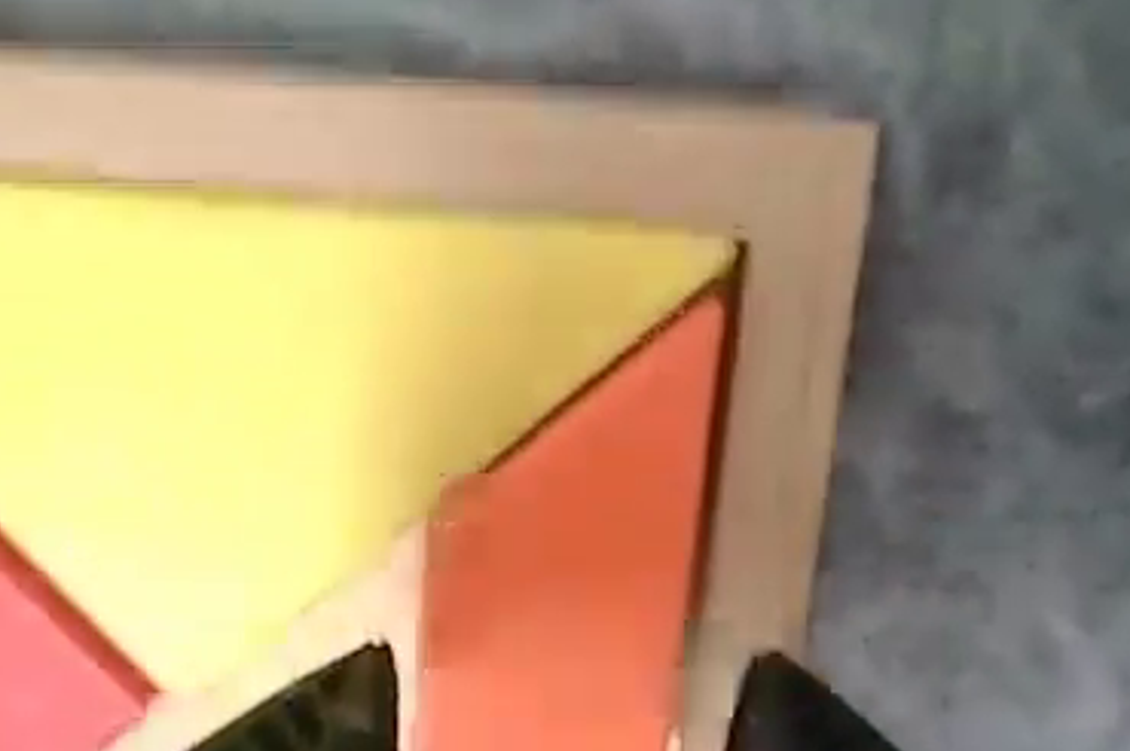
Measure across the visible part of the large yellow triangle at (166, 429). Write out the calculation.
Real size ≈ 4.8 cm
Edges: (149, 675), (184, 191)
Size in pixels = √((184 - 149)² + (675 - 191)²) = 485 px
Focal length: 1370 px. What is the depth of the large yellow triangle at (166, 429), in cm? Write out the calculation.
Distance = focal length × real size / size in pixels = 1370 × 4.8 / 485 = 13.6 cm
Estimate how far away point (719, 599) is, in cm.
13.4
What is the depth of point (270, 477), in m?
0.132
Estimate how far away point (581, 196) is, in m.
0.123
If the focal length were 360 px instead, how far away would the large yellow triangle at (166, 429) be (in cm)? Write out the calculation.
Distance = focal length × real size / size in pixels = 360 × 4.8 / 485 = 3.6 cm
